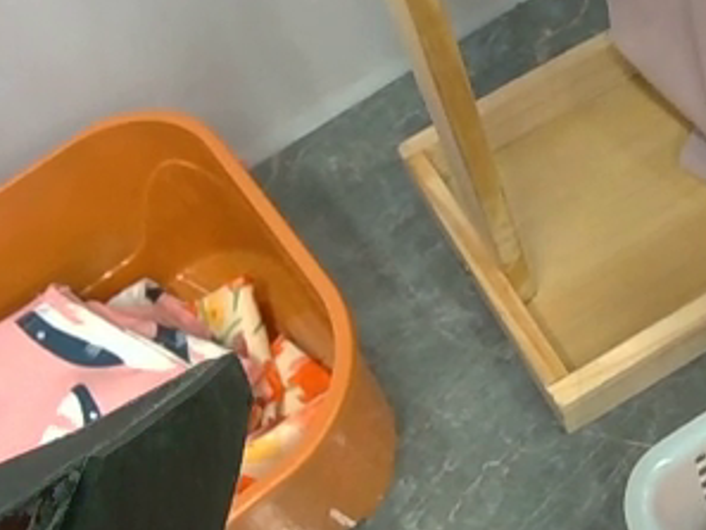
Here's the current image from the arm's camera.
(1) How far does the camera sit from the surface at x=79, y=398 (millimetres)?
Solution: The surface at x=79, y=398 sits about 600 mm away.
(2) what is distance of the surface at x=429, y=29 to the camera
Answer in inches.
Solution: 16.4 in from the camera.
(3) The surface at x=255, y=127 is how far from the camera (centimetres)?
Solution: That's 77.5 cm.
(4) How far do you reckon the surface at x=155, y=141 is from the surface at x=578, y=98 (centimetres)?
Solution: Close to 30.8 cm.
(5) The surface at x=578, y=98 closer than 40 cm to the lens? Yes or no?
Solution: No.
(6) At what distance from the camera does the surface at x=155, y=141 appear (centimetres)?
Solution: I'd estimate 61.3 cm.
